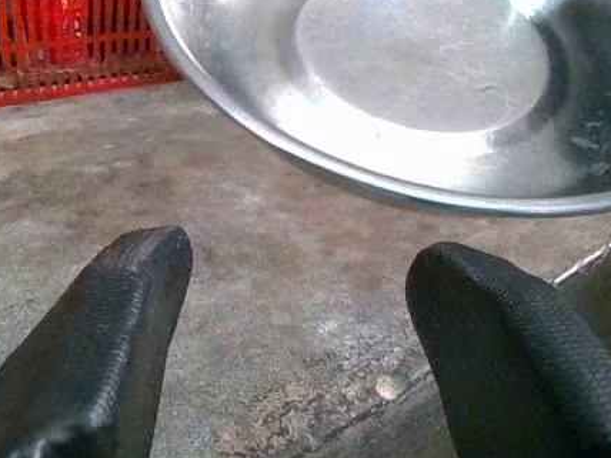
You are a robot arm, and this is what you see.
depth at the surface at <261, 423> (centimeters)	14.6
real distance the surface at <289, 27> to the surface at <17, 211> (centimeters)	14.5
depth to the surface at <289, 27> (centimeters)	18.8
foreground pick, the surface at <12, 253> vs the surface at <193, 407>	surface at <193, 407>
